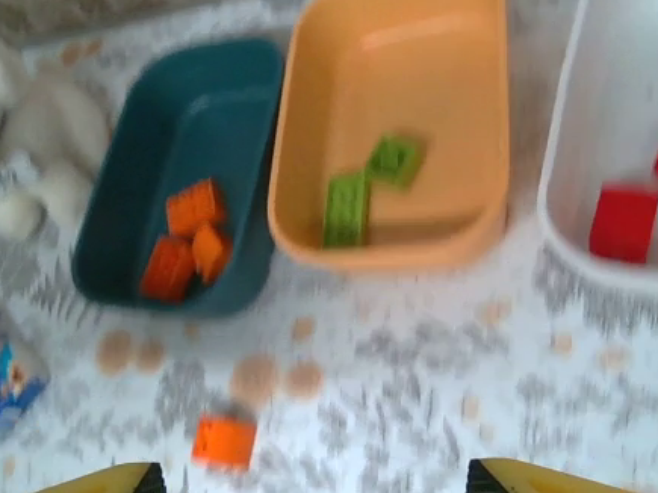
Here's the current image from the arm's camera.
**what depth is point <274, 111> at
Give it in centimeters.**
44.7 cm.

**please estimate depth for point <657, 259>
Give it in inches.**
14.2 in.

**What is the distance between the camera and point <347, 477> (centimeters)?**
38.7 cm.

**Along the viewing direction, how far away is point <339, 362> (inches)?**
16.6 in.

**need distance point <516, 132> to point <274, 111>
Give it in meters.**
0.179 m.

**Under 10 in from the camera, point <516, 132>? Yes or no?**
No.

